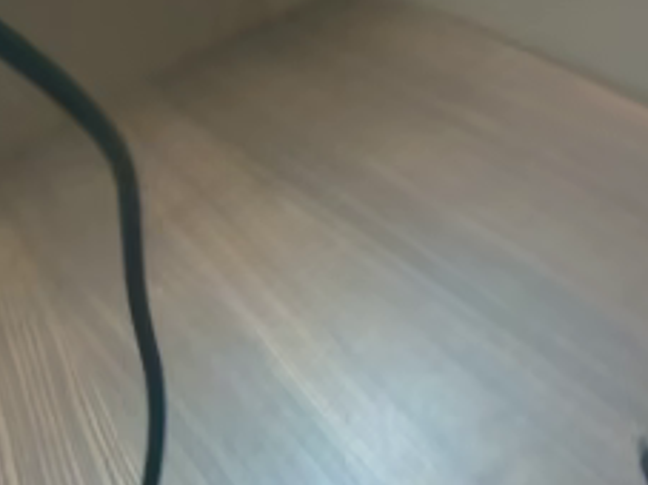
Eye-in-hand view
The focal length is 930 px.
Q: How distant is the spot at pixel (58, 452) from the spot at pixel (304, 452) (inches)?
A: about 7.3 inches
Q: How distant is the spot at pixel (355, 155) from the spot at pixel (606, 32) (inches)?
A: about 9.0 inches
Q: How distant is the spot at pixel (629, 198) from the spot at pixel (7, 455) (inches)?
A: about 20.0 inches
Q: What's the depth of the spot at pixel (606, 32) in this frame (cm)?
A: about 84.1 centimeters
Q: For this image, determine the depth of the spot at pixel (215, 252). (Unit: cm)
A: about 80.3 centimeters
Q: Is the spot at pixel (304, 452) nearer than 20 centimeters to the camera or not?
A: no
